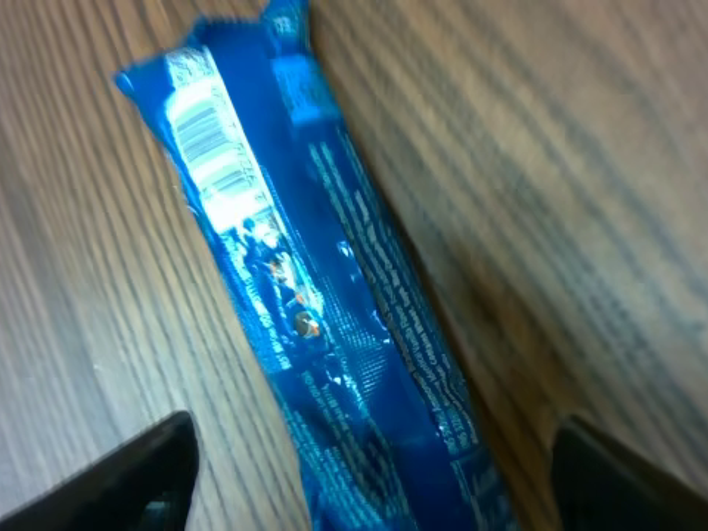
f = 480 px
<question>Find the depth of the point at [335, 421].</question>
<answer>Maybe 114 mm.</answer>
<question>Report the point-to-point distance between the point at [81, 207] and the point at [567, 427].</question>
<answer>164 mm</answer>
<question>Need depth of the point at [627, 350] from the camera.</question>
<answer>128 mm.</answer>
<question>Report the depth value at the point at [685, 310].</question>
<answer>About 125 mm from the camera.</answer>
<question>How much further from the camera does the point at [81, 207] appear to be than the point at [680, 43]?</question>
<answer>The point at [81, 207] is 41 mm farther back.</answer>
<question>The point at [468, 404] — depth?</question>
<answer>About 121 mm.</answer>
<question>From this vantage point, how far off is the point at [567, 427]?</question>
<answer>About 87 mm from the camera.</answer>
<question>Based on this photo, what's the distance between the point at [627, 350] and the point at [685, 310]?</question>
<answer>Just about 18 mm.</answer>
